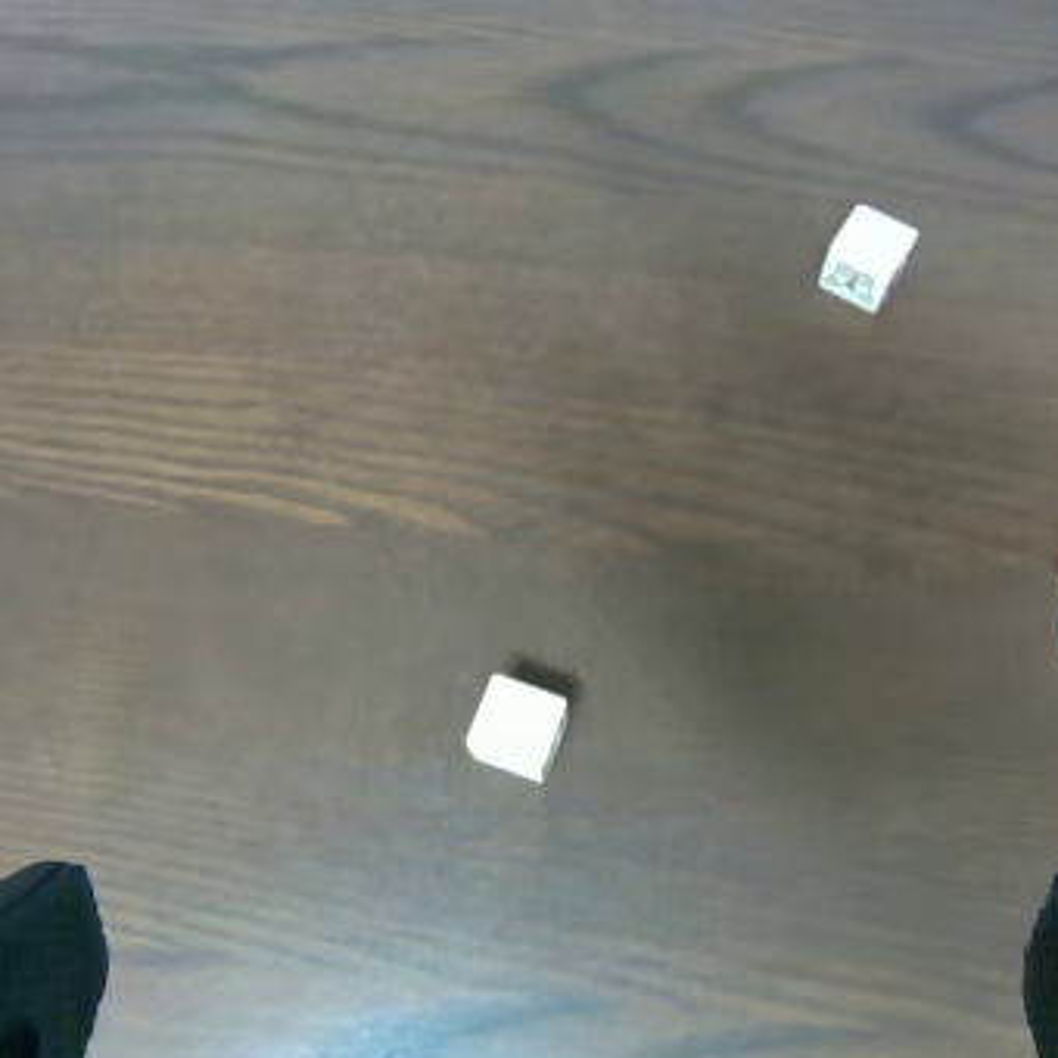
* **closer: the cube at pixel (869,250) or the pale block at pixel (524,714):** pale block
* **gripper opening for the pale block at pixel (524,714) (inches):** 1.3
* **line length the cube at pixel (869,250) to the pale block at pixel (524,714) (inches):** 10.1
